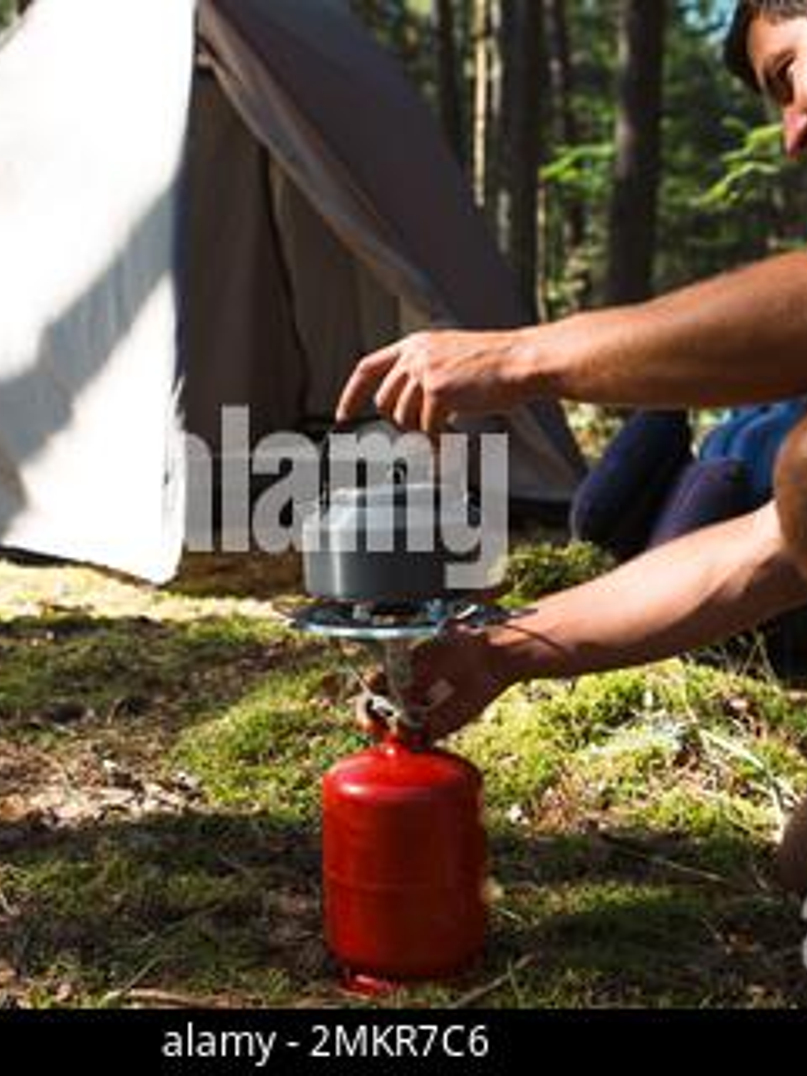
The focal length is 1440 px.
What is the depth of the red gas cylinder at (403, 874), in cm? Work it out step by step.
Edges: (394, 737), (394, 980)
True size ≈ 31.7 cm
Apparent size = 980 - 737 = 243 px
Distance from the camera = focal length × true size / apparent size = 1440 × 31.7 / 243 = 187.9 cm
